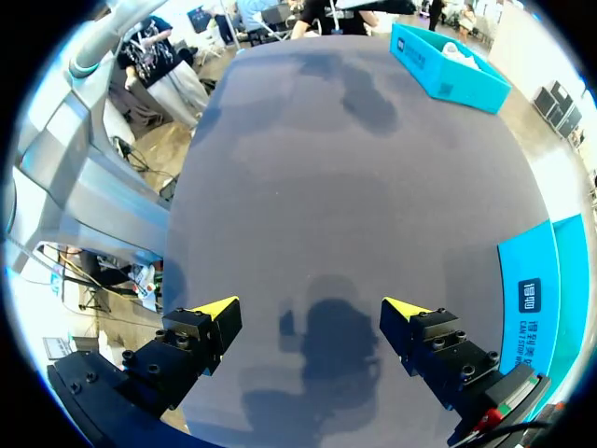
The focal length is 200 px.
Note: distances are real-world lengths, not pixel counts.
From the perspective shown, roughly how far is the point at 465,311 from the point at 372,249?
0.645 feet

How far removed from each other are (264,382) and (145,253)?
707 millimetres

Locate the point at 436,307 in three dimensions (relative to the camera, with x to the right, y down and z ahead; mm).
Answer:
(187, 117, 234)

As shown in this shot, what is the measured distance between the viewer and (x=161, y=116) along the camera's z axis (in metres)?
1.680

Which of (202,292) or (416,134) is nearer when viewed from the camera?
(202,292)

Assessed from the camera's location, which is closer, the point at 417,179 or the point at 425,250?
the point at 425,250

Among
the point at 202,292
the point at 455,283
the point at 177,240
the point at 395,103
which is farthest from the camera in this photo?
the point at 395,103

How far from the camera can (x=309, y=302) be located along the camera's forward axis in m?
0.262

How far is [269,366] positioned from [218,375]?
10.1 cm

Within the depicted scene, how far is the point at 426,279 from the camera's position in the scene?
0.250 meters

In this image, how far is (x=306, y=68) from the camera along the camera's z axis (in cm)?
45.1

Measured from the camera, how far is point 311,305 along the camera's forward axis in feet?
0.853

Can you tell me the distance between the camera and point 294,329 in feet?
0.827

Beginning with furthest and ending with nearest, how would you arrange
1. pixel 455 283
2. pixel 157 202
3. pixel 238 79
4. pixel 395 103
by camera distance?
pixel 157 202 → pixel 238 79 → pixel 395 103 → pixel 455 283

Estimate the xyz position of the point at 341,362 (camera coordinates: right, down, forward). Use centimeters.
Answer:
(4.3, 18.8, 22.9)

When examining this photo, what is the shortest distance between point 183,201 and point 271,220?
0.213 m

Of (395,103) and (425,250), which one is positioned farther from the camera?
(395,103)

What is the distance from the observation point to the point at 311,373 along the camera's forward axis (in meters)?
0.228

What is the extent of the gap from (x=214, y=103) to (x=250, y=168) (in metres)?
0.338

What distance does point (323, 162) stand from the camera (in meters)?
0.329

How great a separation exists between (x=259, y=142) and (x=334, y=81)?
276 mm

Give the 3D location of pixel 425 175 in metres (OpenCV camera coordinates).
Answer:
(0.205, -0.098, 0.301)

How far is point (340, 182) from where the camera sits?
1.027 ft
